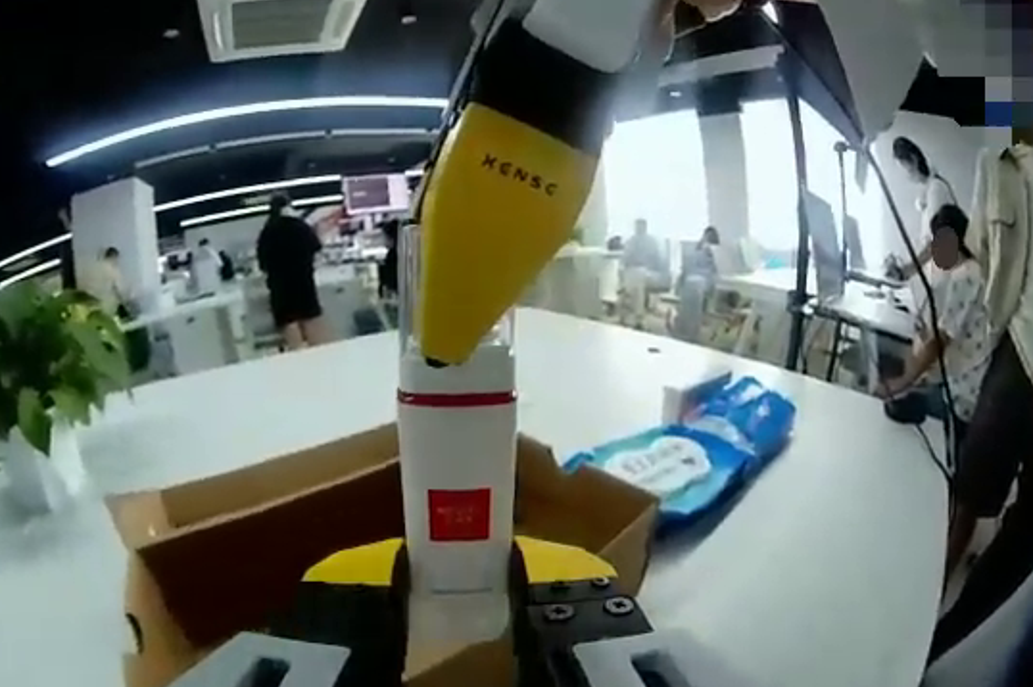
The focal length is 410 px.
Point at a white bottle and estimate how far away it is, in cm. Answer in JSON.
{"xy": [454, 409], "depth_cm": 9.4}
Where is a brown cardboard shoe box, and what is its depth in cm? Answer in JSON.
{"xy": [223, 547], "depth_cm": 20.8}
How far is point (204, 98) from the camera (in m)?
2.585
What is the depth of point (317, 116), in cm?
396.4
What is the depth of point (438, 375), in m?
0.095
